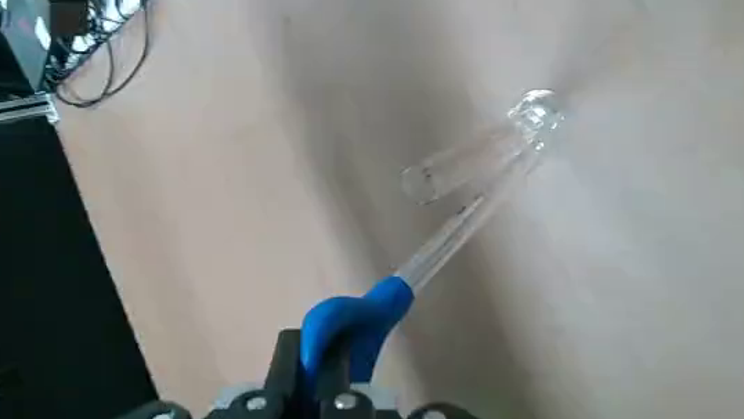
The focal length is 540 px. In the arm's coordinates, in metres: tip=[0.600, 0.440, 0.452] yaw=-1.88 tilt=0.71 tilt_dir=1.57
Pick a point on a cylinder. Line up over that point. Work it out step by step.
Cylinder: at (481, 152)
Spot straight below the gripper: (414, 283)
Offset right in the image ≈ -0.097 m (as if seen from straight overhead; perspective puts the point's pixel right of the landing spot)
Offset up in the image ≈ -0.029 m (as if seen from straight overhead; perspective puts the point's pixel above the landing spot)
Image right, in the arm's axes = (cos(yaw), sin(yaw)) = (cos(-1.88), sin(-1.88)) = (-0.304, -0.953)
Image up, in the arm's axes = (-sin(yaw), cos(yaw)) = (0.953, -0.304)
Move = offset right * image right + offset up * image up = -0.097 * (-0.304, -0.953) + (-0.029) * (0.953, -0.304) = (0.002, 0.101) m
New position = tip + move = (0.600, 0.440) + (0.002, 0.101) = (0.602, 0.541) m
Length of the move = sqrt(0.002^2 + 0.101^2) = 0.101 m
Lined up already (within 0.02 m)? 0.101 >= 0.02, so no
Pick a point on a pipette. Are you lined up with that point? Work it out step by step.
Pipette: at (358, 321)
Spot straight below the gripper: (414, 283)
Offset right in the image ≈ 0.007 m (as if seen from straight overhead; perspective puts the point's pixel left of the landing spot)
Offset up in the image ≈ 0.010 m (as if seen from straight overhead; perspective puts the point's pixel below the landing spot)
Image right, in the arm's axes = (cos(yaw), sin(yaw)) = (cos(-1.88), sin(-1.88)) = (-0.304, -0.953)
Image up, in the arm's axes = (-sin(yaw), cos(yaw)) = (0.953, -0.304)
Move = offset right * image right + offset up * image up = 0.007 * (-0.304, -0.953) + 0.010 * (0.953, -0.304) = (0.007, -0.010) m
New position = tip + move = (0.600, 0.440) + (0.007, -0.010) = (0.607, 0.430) m
Length of the move = sqrt(0.007^2 + (-0.010)^2) = 0.012 m
Lined up (within 0.02 m)? 0.012 < 0.02, so yes
